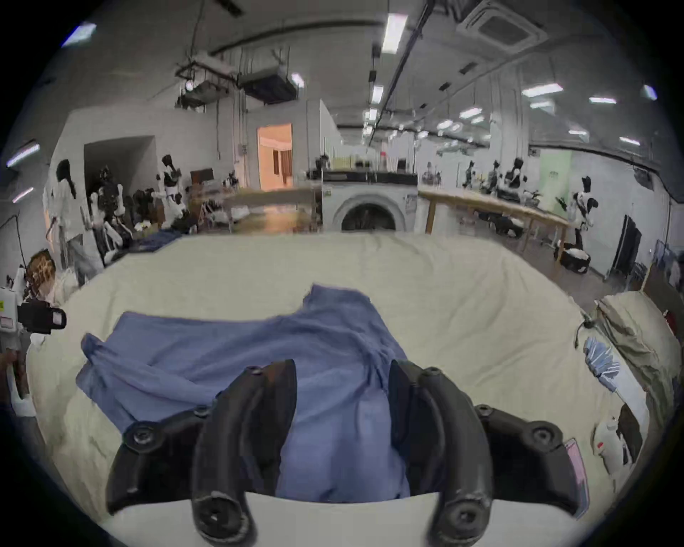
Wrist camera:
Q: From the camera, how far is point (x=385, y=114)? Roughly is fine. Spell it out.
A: six thousand sixty-nine millimetres
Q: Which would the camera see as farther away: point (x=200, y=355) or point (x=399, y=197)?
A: point (x=399, y=197)
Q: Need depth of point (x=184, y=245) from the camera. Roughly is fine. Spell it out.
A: seven hundred eighty-one millimetres
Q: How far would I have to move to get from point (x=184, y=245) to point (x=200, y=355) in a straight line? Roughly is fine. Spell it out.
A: seven hundred eighty-eight millimetres
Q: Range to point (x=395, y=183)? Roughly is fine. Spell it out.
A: one thousand ninety-seven millimetres
